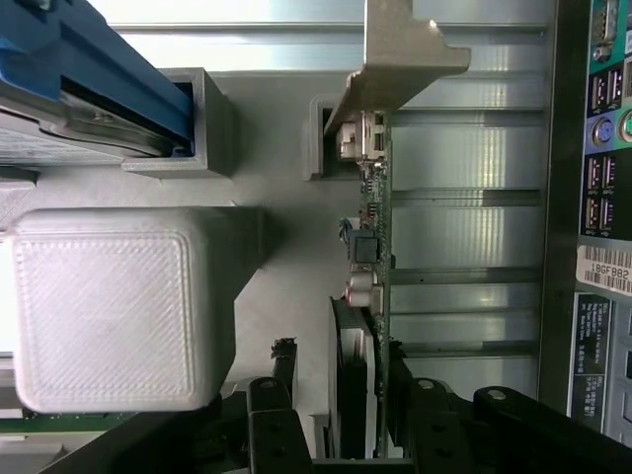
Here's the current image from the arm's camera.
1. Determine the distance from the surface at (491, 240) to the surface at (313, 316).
approximately 3.9 in
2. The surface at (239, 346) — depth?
approximately 7.8 in
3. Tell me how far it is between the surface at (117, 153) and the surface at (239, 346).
approximately 4.3 in
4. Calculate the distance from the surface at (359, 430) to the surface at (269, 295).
approximately 3.5 in
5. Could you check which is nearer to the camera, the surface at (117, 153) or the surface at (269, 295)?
the surface at (117, 153)
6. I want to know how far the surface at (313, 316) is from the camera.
approximately 7.7 in
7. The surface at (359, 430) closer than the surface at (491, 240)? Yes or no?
yes
